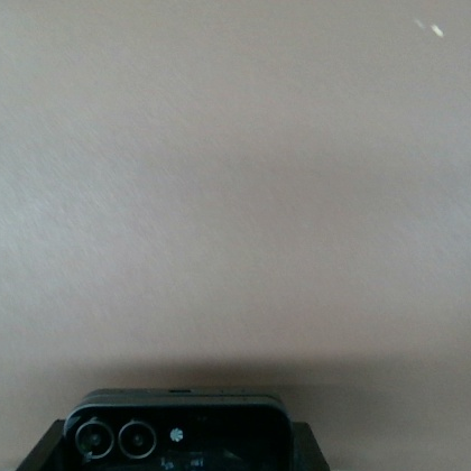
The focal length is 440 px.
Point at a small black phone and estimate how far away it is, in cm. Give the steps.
Location: (166, 462)
Opposite edges: (66, 463), (292, 463)
Size in pixels = 292 − 66 = 226 px
Real size ≈ 6.9 cm
Depth = focal length × real size / size in pixels = 440 × 6.9 / 226 = 13.4 cm
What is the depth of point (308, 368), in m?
0.173
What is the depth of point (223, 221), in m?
0.173
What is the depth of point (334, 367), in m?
0.174
